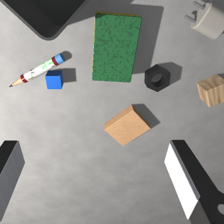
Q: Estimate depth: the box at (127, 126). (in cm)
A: 36.9
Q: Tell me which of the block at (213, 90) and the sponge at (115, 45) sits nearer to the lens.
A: sponge
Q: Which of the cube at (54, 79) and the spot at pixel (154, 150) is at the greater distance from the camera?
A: spot at pixel (154, 150)
